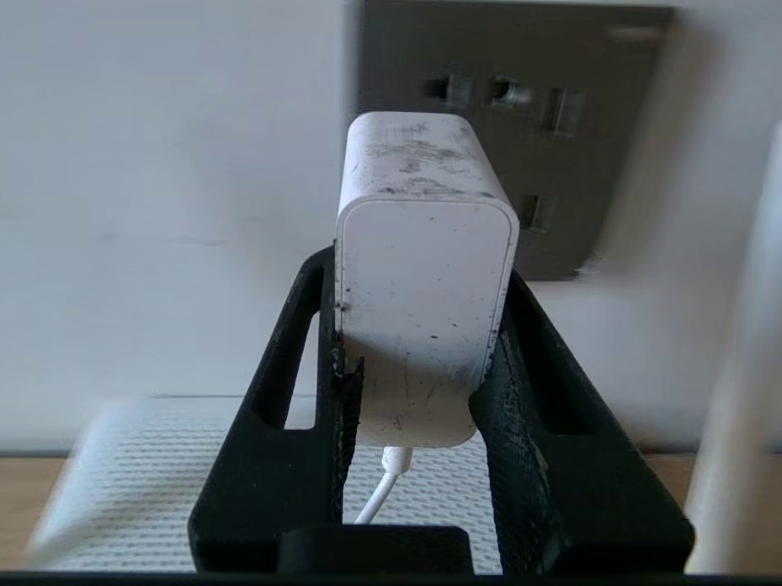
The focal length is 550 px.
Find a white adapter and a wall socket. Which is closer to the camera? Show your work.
White adapter: pixel (428, 222), depth: about 8.7 cm
Wall socket: pixel (532, 66), depth: about 15.0 cm
Comparison: 8.7 < 15.0
Closer: white adapter
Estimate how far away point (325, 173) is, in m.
0.178
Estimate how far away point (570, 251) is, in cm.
18.7
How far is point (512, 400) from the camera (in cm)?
8.7
